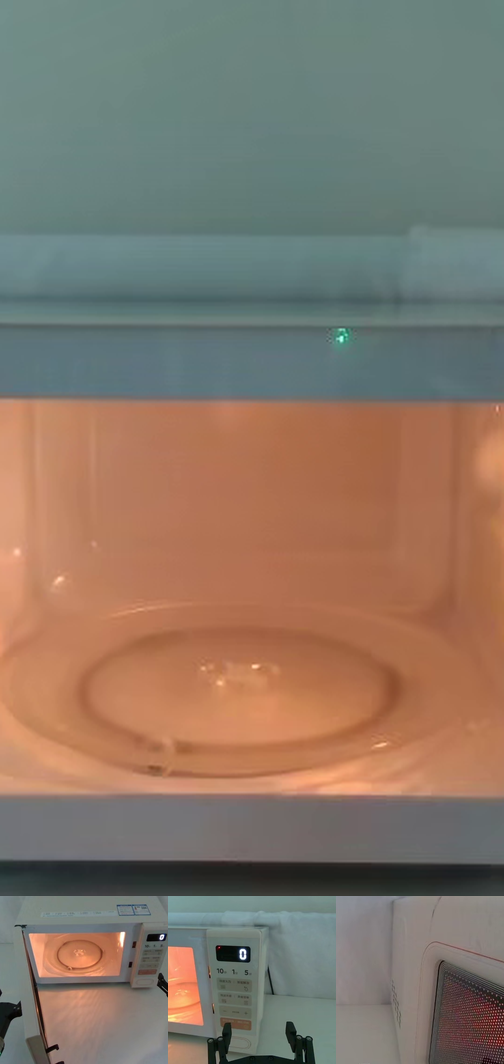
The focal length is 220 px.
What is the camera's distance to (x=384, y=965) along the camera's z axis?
543mm

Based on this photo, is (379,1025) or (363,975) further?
(363,975)

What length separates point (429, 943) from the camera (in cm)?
23.7

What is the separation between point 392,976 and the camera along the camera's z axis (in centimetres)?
49.5

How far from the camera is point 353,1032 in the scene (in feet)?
1.45

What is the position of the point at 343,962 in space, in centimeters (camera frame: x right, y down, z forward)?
(-18.3, -4.1, 52.2)

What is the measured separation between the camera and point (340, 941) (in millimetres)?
505

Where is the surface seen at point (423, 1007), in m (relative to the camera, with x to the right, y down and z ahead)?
(0.003, 0.033, 0.267)

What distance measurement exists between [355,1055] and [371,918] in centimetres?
30.0

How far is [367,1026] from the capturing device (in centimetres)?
46.9

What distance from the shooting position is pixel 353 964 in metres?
0.53

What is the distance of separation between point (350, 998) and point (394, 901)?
257mm

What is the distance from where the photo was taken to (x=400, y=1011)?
346mm

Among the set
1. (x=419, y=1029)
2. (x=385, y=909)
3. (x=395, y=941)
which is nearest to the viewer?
(x=419, y=1029)

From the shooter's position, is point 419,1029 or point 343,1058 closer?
point 419,1029

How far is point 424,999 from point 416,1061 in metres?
0.09

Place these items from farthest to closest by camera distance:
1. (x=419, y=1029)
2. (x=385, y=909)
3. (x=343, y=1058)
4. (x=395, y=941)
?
(x=385, y=909) > (x=395, y=941) > (x=343, y=1058) > (x=419, y=1029)

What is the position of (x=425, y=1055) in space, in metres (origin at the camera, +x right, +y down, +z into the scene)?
(0.007, 0.100, 0.290)

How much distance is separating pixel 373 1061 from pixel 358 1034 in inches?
3.43

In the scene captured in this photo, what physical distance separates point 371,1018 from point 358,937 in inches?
7.48

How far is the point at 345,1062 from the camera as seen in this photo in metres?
0.36

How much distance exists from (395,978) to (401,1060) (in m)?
0.16
